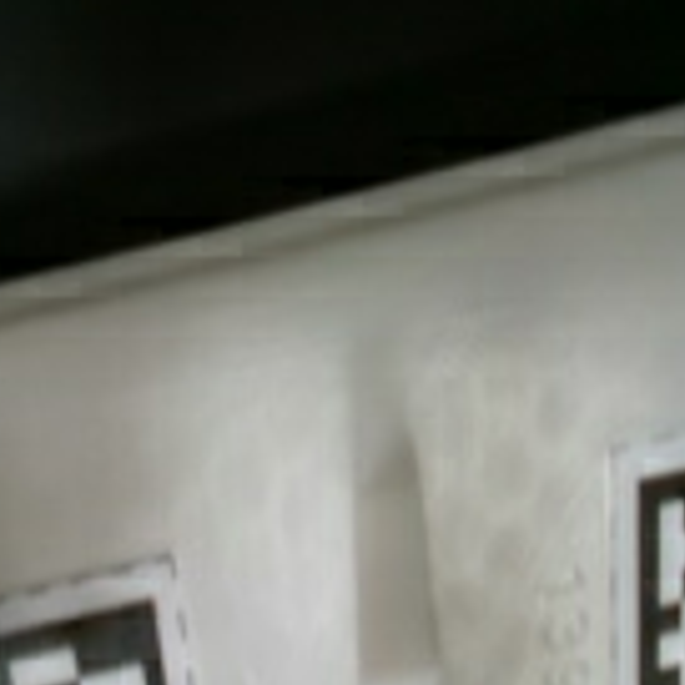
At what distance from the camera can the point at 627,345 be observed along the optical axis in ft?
0.277

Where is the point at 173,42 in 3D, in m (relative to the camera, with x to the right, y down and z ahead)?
(-0.019, -0.019, 0.087)

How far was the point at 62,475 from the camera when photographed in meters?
0.087

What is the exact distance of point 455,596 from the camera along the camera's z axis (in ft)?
0.297

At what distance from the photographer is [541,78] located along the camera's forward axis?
0.089 metres

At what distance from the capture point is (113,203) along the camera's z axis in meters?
0.091

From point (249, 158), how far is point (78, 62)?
2.0 cm

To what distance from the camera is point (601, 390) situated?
8.5cm

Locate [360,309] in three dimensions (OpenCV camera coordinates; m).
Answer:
(0.002, -0.002, 0.084)

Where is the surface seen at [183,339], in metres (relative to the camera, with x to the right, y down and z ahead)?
(-0.017, 0.000, 0.084)

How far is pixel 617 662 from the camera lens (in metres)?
0.093

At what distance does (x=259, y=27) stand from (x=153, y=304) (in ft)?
0.067

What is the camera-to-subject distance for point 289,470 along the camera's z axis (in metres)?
0.087

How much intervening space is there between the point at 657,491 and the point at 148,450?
0.183 feet

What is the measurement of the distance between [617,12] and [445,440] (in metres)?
0.032

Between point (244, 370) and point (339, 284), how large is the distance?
0.012m

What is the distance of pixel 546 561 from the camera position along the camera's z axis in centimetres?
9.0
